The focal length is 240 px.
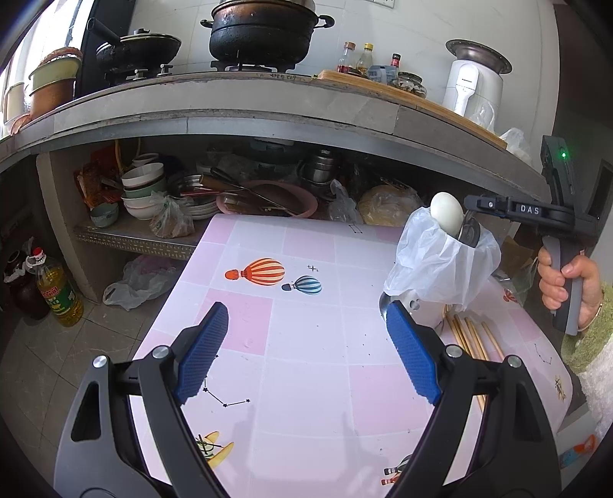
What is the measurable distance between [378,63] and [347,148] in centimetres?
62.6

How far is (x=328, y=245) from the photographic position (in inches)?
18.05

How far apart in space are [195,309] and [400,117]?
433 millimetres

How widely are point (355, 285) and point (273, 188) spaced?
41.0 centimetres

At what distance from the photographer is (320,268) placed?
402 millimetres

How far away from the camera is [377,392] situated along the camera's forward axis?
228 millimetres

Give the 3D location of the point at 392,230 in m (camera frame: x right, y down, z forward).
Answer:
(0.211, -0.033, 0.560)

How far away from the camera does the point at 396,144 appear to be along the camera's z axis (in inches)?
15.44

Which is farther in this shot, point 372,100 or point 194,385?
point 372,100

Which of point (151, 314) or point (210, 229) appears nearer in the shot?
point (210, 229)

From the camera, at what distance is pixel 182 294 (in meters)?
0.302

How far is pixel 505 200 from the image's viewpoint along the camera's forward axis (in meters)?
0.184

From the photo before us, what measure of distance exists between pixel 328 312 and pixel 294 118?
11.84 inches

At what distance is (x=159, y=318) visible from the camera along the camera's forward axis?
25.7 cm

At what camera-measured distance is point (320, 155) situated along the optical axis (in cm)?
80.4

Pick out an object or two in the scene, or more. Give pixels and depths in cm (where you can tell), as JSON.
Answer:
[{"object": "holder", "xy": [413, 306], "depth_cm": 28.9}, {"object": "pink table", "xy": [307, 402], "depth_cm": 21.0}, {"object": "concrete counter", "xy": [268, 115], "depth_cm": 33.2}, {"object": "oil bottle", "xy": [58, 291]}]

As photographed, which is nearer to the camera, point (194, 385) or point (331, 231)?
point (194, 385)

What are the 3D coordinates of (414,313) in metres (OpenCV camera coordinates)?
(0.147, 0.096, 0.291)
